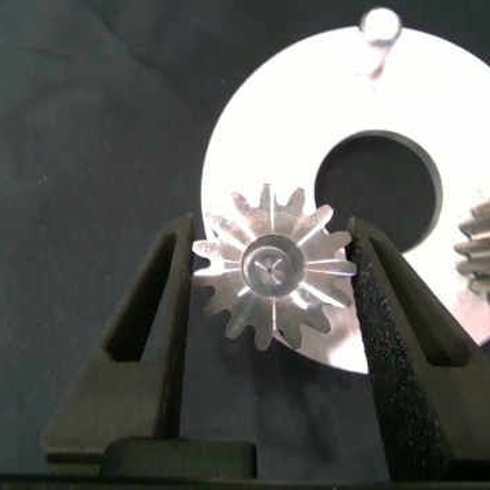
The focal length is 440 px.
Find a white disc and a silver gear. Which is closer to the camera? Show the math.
White disc: pixel (440, 104), depth: about 16.9 cm
Silver gear: pixel (274, 272), depth: about 11.1 cm
Comparison: 11.1 < 16.9
Closer: silver gear
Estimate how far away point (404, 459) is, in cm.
8.1
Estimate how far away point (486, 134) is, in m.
0.168
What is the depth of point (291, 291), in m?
0.110
